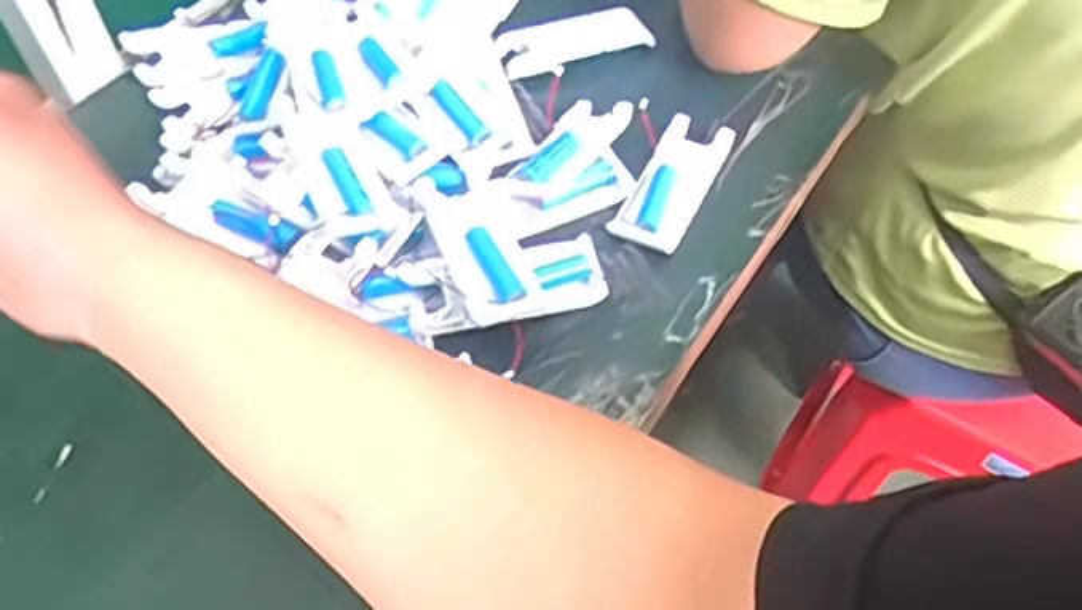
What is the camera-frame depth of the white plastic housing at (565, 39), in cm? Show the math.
Opposite edges: (504, 67), (653, 34)
Physical span across the line of sight: about 10.2 cm
Span in pixels = sqrt((653 - 504)^2 + (67 - 34)^2) = 153 px
Focal length: about 890 px
Distance = focal length * physical span / span in pixels = 890 * 10.2 / 153 = 59.3 cm
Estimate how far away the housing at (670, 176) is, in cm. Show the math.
Opposite edges: (725, 126), (654, 250)
Physical span across the line of sight: about 8.2 cm
Span in pixels = sqrt((725 - 654)^2 + (250 - 126)^2) = 143 px
Distance = focal length * physical span / span in pixels = 890 * 8.2 / 143 = 51.0 cm
